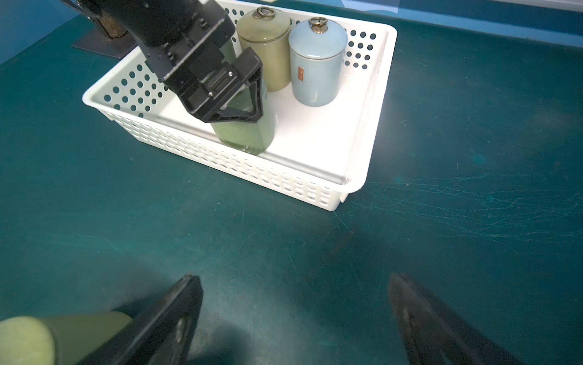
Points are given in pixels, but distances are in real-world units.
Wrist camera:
The direct distance between the point at <313, 273> and the point at <294, 155> works out to 5.9 inches.
The estimated depth of the point at <155, 257> from the camera is 9.4 inches.
Of the point at <274, 351> and the point at <294, 155>, the more remote from the camera is the point at <294, 155>.
Between the point at <313, 273> and the point at <338, 138>, the lens is nearest to the point at <313, 273>.
The z-distance from the camera to the point at <500, 97> is 13.3 inches.
The camera is separated from the point at <101, 330> by 6.7 inches.
